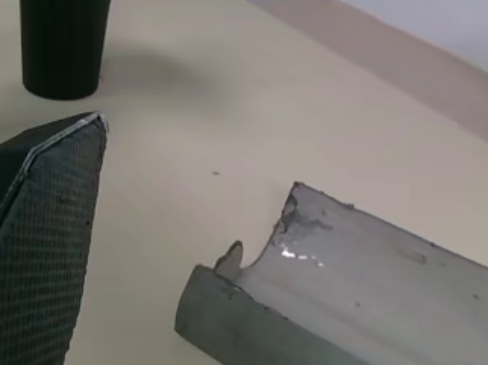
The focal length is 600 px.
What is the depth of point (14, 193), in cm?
6.8
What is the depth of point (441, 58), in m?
0.779
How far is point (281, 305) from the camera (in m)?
0.308
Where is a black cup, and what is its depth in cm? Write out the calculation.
Location: (73, 50)
Opposite edges: (21, 18), (106, 18)
Size in the image = 106 - 21 = 85 px
Actual size ≈ 6.2 cm
Distance = focal length * actual size / size in the image = 600 * 6.2 / 85 = 43.8 cm
